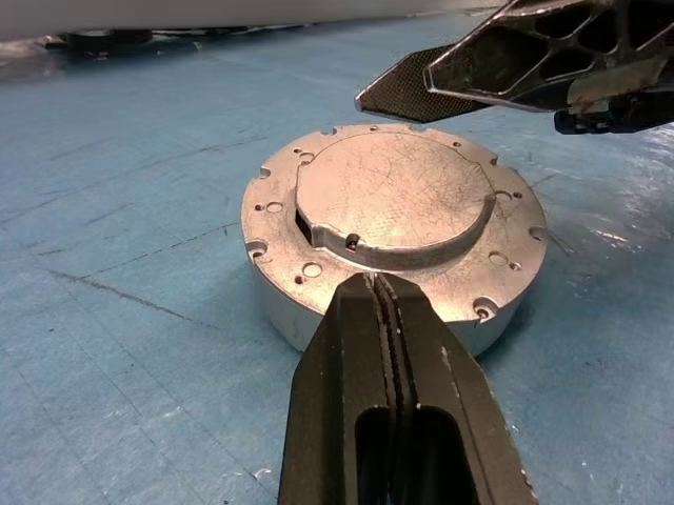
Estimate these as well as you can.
If I'm looking through this camera, how far away is the point at (24, 282)?
Answer:
About 15.6 centimetres
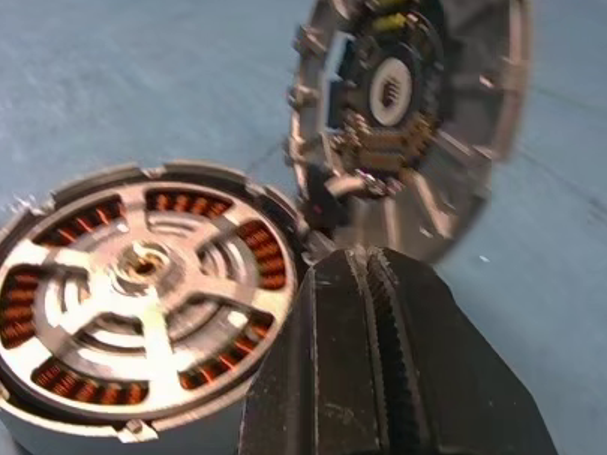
If I'm looking through this camera, how far away is the spoked rotor near (144, 279)?
Answer:
About 16.4 centimetres
